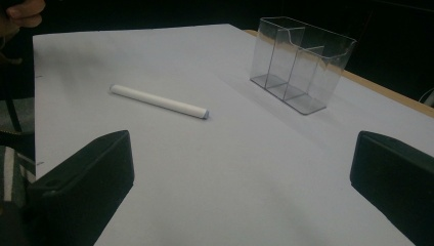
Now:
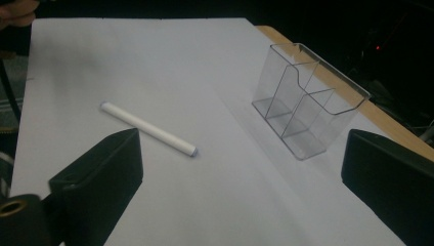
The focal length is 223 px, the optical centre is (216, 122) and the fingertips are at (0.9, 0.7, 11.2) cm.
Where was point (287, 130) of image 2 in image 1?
[286, 95]
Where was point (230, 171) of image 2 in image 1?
[242, 127]
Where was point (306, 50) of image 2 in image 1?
[291, 20]
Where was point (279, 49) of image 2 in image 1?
[268, 21]
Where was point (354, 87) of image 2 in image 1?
[341, 38]
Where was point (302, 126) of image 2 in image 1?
[299, 91]
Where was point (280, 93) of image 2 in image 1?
[273, 70]
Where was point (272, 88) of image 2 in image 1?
[265, 66]
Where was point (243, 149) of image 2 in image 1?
[249, 111]
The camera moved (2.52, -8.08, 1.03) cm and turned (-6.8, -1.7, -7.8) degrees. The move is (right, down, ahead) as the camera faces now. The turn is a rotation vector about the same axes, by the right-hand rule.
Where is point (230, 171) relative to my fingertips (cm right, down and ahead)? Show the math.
Match in image 1: (242, 127)
Lens distortion: small
Without the rotation = (242, 127) rotated by (6.8, 1.7, 7.8) degrees = (250, 104)
Disparity in y = 104 - 171 = -67 px
Pixels from centre = 104 - 122 = -18 px
Depth = (focal length * move down - pixels from centre * move ahead) / disparity = (223 * (-8.08) - (-18) * 1.03) / (-67) = (-1801.84 - (-18.54)) / (-67) = -1783.3 / (-67) = 26.6 cm
Right of the camera = (x - centre x) * depth / focal length = (230 - 216) * 26.6 / 223 = 1.7 cm
Down from the camera = (y - centre y) * depth / focal length = (171 - 122) * 26.6 / 223 = 5.8 cm
From the fingertips = (right, down, depth) - fingertips = (1.7, 5.8, 26.6) - (0.9, 0.7, 11.2) = (0.8, 5.1, 15.4) cm
If I closed now, would that point be between the fingertips? no
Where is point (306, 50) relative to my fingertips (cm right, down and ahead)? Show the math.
Match in image 1: (291, 20)
Lens distortion: small
Without the rotation = (291, 20) rotated by (6.8, 1.7, 7.8) degrees = (319, -3)
Disparity in y = -3 - 50 = -53 px
Pixels from centre = -3 - 122 = -125 px
Depth = (focal length * move down - pixels from centre * move ahead) / disparity = (223 * (-8.08) - (-125) * 1.03) / (-53) = (-1801.84 - (-128.75)) / (-53) = -1673.09 / (-53) = 31.6 cm
Right of the camera = (x - centre x) * depth / focal length = (306 - 216) * 31.6 / 223 = 12.8 cm
Down from the camera = (y - centre y) * depth / focal length = (50 - 122) * 31.6 / 223 = -10.2 cm
From the fingertips = (right, down, depth) - fingertips = (12.8, -10.2, 31.6) - (0.9, 0.7, 11.2) = (11.9, -10.9, 20.4) cm
If I closed now, would that point be between the fingertips? no
